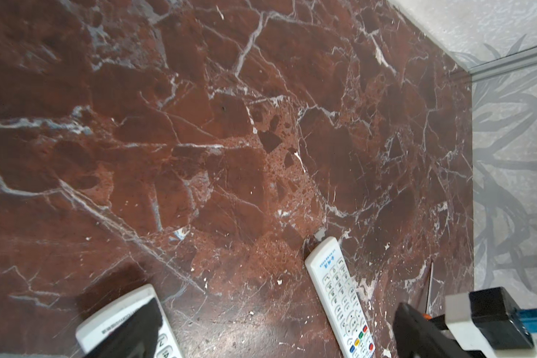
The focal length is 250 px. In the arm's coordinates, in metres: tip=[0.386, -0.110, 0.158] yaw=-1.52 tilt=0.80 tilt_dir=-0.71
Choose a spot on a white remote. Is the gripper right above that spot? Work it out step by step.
White remote: at (326, 267)
Where the gripper would land: (173, 252)
Gap right in the image ~ 0.165 m
Gap up in the image ~ -0.031 m
Image right, in the arm's axes = (cos(yaw), sin(yaw)) = (cos(-1.52), sin(-1.52)) = (0.051, -0.999)
Image up, in the arm's axes = (-sin(yaw), cos(yaw)) = (0.999, 0.051)
Move = gap right * image right + gap up * image up = 0.165 * (0.051, -0.999) + (-0.031) * (0.999, 0.051) = (-0.023, -0.166) m
Target = tip + move = (0.386, -0.110) + (-0.023, -0.166) = (0.363, -0.276) m
Distance to move = sqrt((-0.023)**2 + (-0.166)**2) = 0.168 m
Lined up (within 0.02 m)? 0.168 >= 0.02, so no
